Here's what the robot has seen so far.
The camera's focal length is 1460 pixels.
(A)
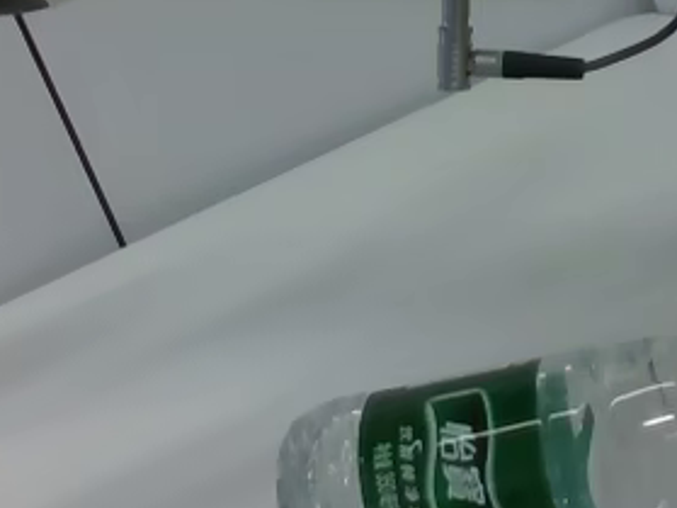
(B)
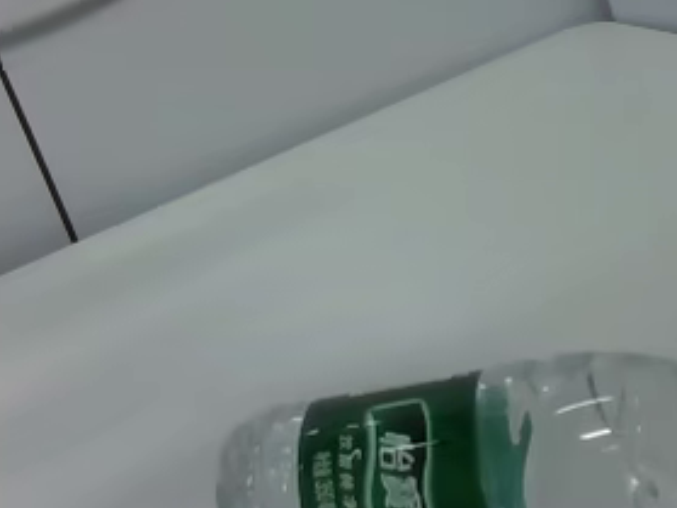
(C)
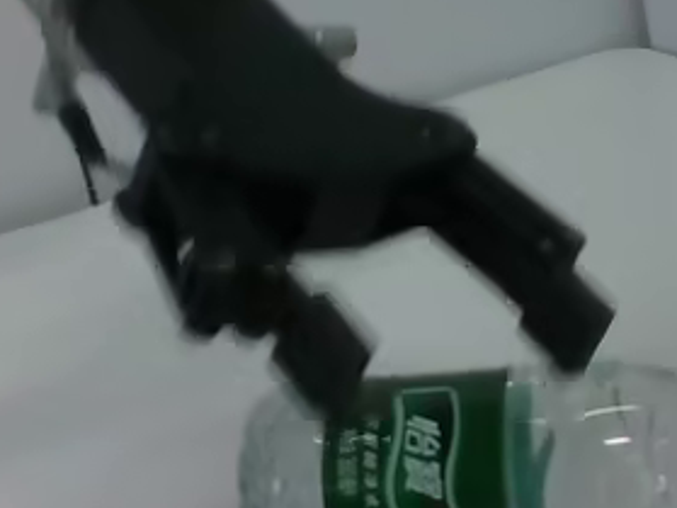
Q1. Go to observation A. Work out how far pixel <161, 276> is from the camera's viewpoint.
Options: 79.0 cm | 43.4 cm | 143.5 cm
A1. 79.0 cm

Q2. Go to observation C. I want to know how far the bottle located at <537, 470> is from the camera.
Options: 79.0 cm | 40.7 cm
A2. 40.7 cm

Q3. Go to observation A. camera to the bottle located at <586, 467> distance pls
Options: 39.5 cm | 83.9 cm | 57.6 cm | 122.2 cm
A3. 39.5 cm

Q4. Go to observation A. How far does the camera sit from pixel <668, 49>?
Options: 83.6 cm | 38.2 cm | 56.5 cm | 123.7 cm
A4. 83.6 cm

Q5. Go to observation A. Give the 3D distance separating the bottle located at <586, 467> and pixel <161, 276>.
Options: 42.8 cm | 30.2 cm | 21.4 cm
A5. 42.8 cm

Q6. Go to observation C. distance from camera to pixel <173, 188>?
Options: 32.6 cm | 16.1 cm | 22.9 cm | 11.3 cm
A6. 32.6 cm

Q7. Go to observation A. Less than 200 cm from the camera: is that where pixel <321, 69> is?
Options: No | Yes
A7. Yes

